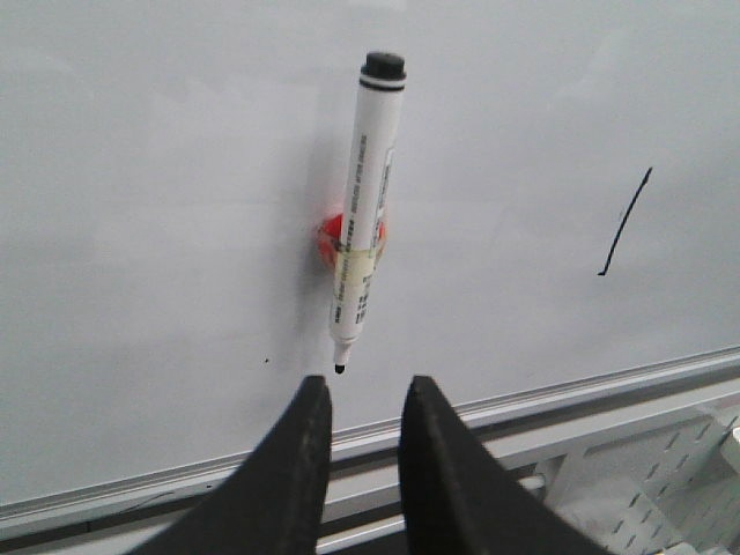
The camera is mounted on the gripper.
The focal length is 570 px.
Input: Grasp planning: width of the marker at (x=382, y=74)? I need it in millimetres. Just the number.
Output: 15
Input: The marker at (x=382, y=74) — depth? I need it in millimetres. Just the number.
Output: 179
